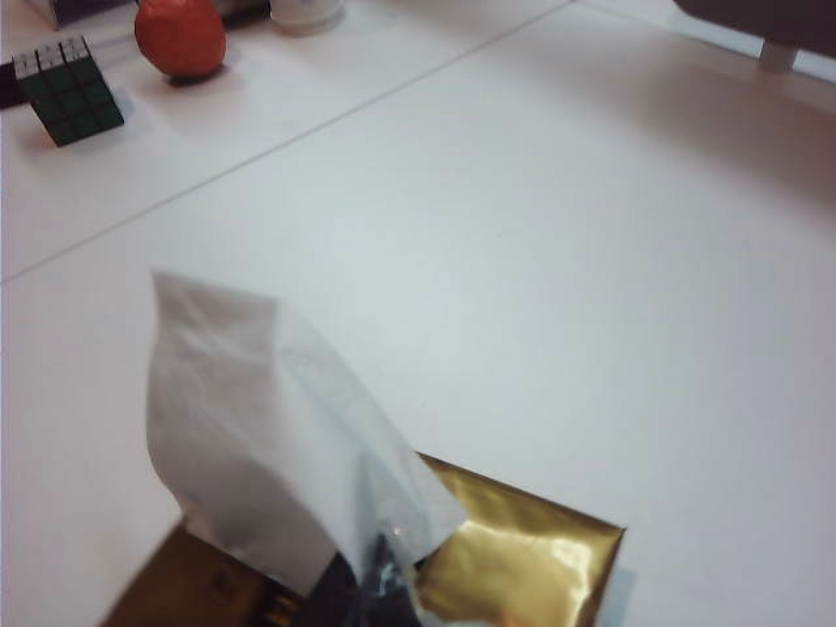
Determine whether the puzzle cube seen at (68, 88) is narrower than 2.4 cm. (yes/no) No
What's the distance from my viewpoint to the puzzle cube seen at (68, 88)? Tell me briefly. From the viewpoint of this photo, the puzzle cube seen at (68, 88) is 46.8 cm away.
